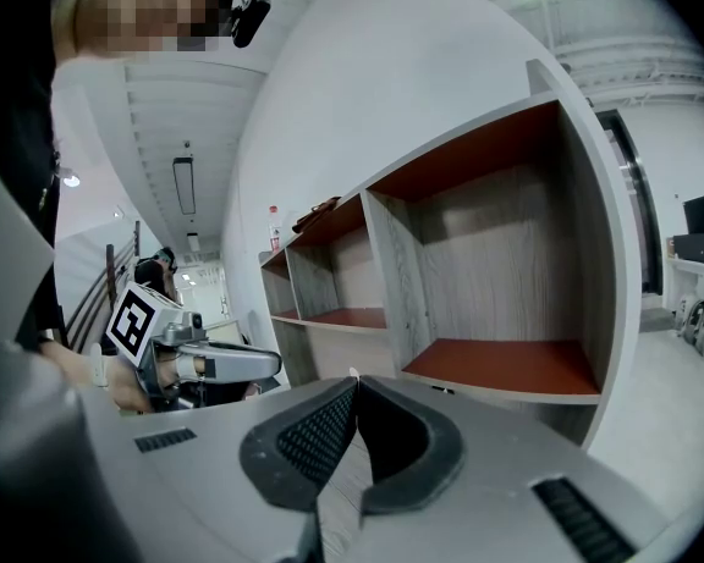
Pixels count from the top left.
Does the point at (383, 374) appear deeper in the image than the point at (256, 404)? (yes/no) yes
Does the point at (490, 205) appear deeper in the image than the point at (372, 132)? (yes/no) no
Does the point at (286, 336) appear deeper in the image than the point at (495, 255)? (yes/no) yes
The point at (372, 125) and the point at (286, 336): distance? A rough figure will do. 793 mm
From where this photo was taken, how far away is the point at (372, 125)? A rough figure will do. 366 mm
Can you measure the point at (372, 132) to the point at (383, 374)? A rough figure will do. 620 mm
